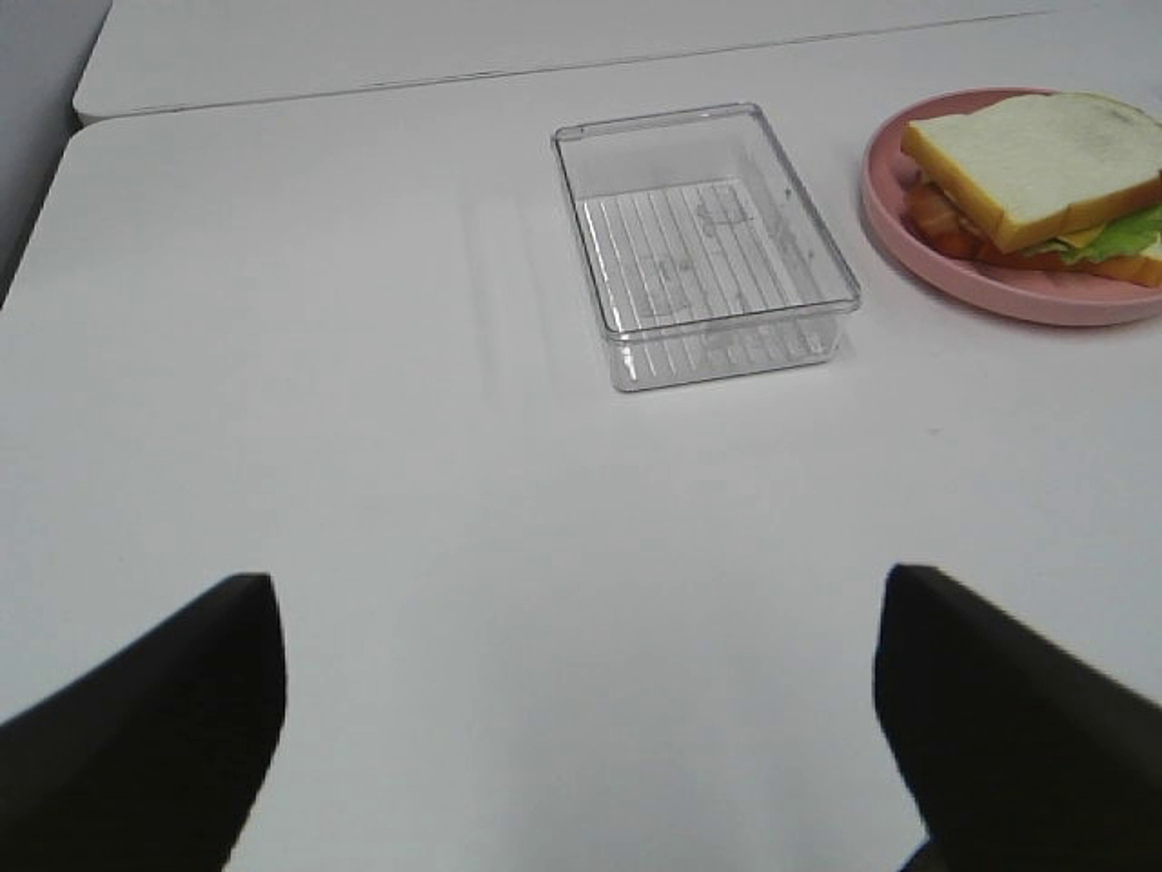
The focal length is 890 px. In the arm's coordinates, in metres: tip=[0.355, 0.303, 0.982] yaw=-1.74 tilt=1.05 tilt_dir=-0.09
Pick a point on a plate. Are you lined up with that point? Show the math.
Plate: at (1030, 295)
Spot straight below the gripper: below the picture
Error right in the picture ~ 0.214 m
Error up in the picture ~ 0.292 m
Picture right, in the arm's axes = (cos(yaw), sin(yaw)) = (cos(-1.74), sin(-1.74)) = (-0.168, -0.986)
Picture up, in the arm's axes = (-sin(yaw), cos(yaw)) = (0.986, -0.168)
Move = error right * picture right + error up * picture up = 0.214 * (-0.168, -0.986) + 0.292 * (0.986, -0.168) = (0.252, -0.260) m
Target = tip + move = (0.355, 0.303) + (0.252, -0.260) = (0.607, 0.043) m
Distance to move = sqrt(0.252**2 + (-0.260)**2) = 0.362 m
Lined up (within 0.02 m)? 0.362 >= 0.02, so no
